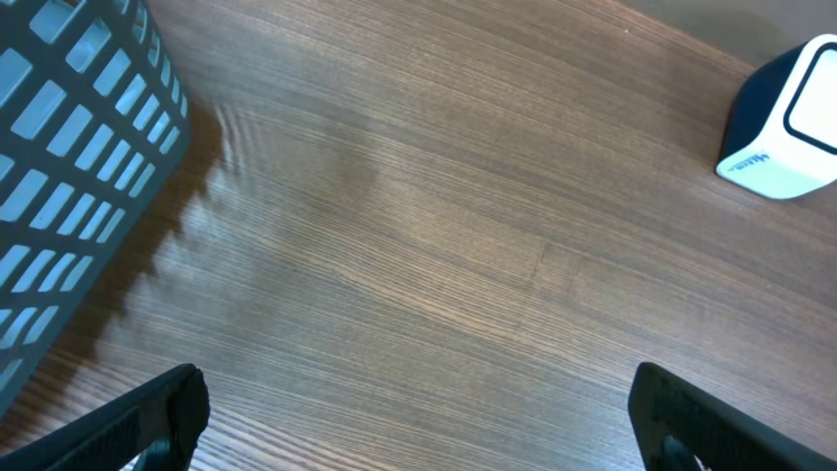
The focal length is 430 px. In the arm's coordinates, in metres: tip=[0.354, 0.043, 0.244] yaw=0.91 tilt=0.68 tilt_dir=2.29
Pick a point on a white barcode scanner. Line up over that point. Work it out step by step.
White barcode scanner: pixel (780, 138)
Where the gripper would land: (367, 341)
Gap right in the picture ≈ 0.352 m
Gap up in the picture ≈ 0.178 m
Picture right, in the arm's axes = (cos(yaw), sin(yaw)) = (cos(0.91), sin(0.91)) = (0.614, 0.790)
Picture up, in the arm's axes = (-sin(yaw), cos(yaw)) = (-0.790, 0.614)
Move = gap right × picture right + gap up × picture up = 0.352 × (0.614, 0.790) + 0.178 × (-0.790, 0.614) = (0.076, 0.387) m
Goal = tip + move = (0.354, 0.043) + (0.076, 0.387) = (0.430, 0.430) m
Length of the move = √(0.076² + 0.387²) = 0.394 m
Already lined up (within 0.02 m)? 0.394 ≥ 0.02, so no
